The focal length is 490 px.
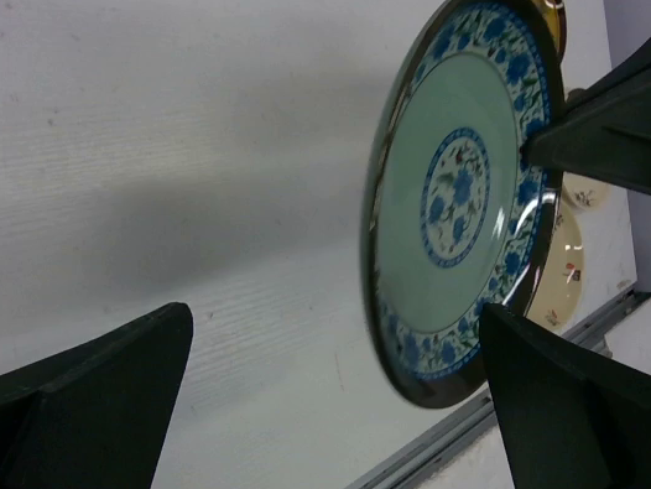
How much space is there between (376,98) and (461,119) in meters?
0.211

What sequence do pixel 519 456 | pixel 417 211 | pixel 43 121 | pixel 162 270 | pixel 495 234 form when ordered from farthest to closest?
pixel 162 270, pixel 43 121, pixel 495 234, pixel 417 211, pixel 519 456

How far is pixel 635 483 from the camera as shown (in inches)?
2.60

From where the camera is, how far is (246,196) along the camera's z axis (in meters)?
0.319

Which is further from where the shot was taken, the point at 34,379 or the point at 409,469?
the point at 409,469

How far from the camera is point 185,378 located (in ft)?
0.959

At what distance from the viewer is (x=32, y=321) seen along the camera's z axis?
248 mm

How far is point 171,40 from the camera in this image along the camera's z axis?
11.56 inches

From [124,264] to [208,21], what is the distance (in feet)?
0.518

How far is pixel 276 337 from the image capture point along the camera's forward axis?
12.98 inches

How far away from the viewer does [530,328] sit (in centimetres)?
11.5

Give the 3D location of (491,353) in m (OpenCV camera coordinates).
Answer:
(0.048, 0.032, 0.137)

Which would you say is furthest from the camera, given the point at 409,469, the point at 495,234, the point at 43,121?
the point at 409,469

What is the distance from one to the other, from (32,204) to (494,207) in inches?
8.95

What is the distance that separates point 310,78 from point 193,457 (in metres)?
0.265

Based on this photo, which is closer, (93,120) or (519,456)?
(519,456)

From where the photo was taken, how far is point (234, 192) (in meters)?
0.315

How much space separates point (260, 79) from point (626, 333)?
60.5 cm

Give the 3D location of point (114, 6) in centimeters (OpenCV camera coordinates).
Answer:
(-11.6, -13.1, 27.5)

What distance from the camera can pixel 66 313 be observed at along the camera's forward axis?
10.11 inches

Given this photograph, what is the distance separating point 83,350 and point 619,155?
22.7 cm

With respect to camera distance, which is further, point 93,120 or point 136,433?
point 93,120

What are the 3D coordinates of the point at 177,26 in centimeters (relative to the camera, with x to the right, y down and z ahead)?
(-8.8, -13.0, 29.6)
